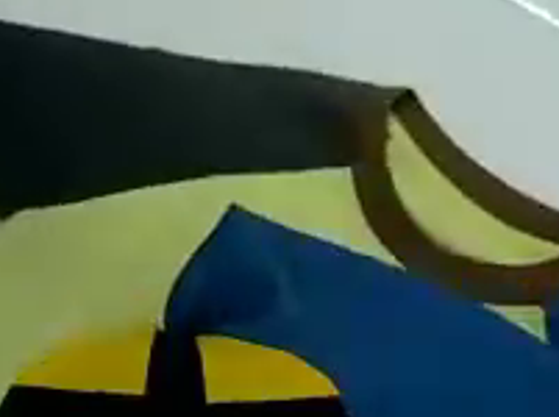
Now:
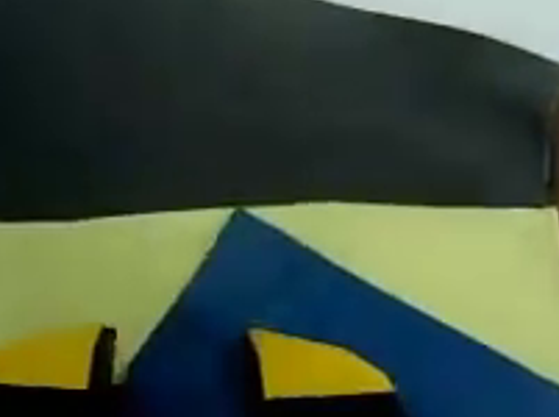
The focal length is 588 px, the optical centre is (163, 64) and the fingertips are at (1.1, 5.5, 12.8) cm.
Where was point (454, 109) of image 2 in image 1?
[286, 117]
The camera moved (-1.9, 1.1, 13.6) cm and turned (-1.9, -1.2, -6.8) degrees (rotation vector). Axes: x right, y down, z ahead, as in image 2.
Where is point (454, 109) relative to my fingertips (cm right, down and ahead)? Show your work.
Match in image 1: (286, 117)
Lens distortion: too large to triangulate
Estimated depth ≈ 15.5 cm
Right of the camera ≈ 8.4 cm
Down from the camera ≈ 1.3 cm
Offset = (right, down, depth) - fingertips = (8.4, 1.3, 15.5) - (1.1, 5.5, 12.8) = (7.3, -4.2, 2.7) cm
Would closing now pinch that exact spot? no
